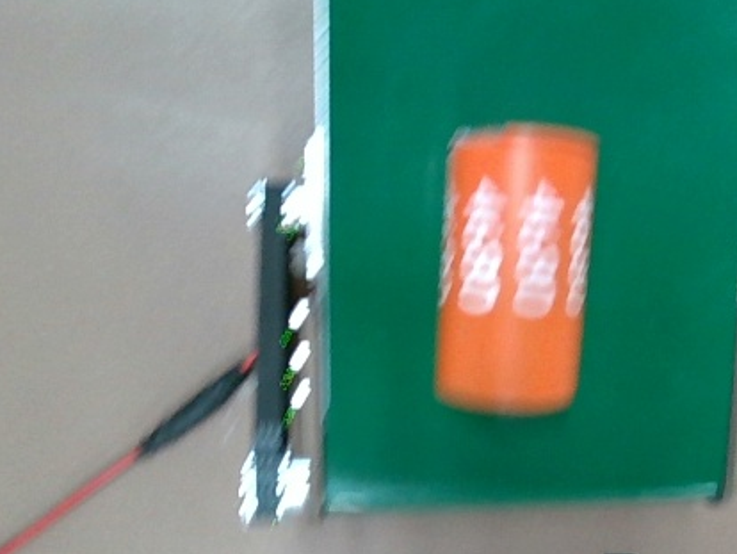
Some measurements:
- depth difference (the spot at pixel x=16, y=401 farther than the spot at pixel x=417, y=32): 7.9cm
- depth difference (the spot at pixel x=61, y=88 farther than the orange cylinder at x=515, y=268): 8.4cm
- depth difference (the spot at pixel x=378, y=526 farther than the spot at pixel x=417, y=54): 8.3cm
